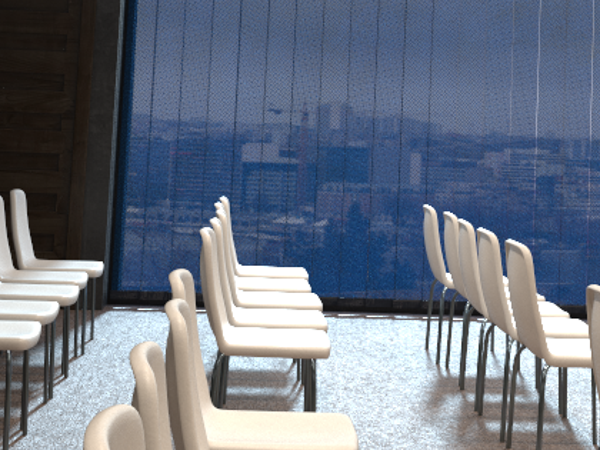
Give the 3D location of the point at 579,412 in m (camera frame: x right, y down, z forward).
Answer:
(1.37, 0.91, 6.32)

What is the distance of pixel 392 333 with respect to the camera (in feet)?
28.0

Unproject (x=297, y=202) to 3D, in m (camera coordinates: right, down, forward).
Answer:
(-0.01, -0.17, 9.30)

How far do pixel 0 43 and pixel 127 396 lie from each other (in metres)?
3.62

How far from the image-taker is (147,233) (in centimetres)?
926

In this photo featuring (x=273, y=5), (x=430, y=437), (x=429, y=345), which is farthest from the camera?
(x=273, y=5)

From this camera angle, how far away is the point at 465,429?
19.3 ft

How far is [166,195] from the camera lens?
30.4 ft

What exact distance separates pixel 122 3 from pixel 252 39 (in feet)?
3.22

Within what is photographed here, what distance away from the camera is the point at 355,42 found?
9.22 m

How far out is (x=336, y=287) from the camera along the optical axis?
9391mm

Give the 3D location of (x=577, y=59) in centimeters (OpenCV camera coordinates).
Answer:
(210, -124, 931)

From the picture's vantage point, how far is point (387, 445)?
18.2 ft

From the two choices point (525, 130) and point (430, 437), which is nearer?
point (430, 437)

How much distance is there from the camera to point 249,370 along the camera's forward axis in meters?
7.08

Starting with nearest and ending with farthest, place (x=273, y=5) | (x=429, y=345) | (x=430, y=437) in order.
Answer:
(x=430, y=437) → (x=429, y=345) → (x=273, y=5)

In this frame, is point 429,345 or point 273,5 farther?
point 273,5

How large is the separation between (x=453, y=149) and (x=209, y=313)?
4.57m

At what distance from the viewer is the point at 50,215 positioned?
356 inches

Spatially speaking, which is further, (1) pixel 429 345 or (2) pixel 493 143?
(2) pixel 493 143

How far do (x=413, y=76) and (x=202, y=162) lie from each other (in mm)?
1687

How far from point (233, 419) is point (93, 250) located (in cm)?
540

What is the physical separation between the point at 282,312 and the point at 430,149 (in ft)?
11.8
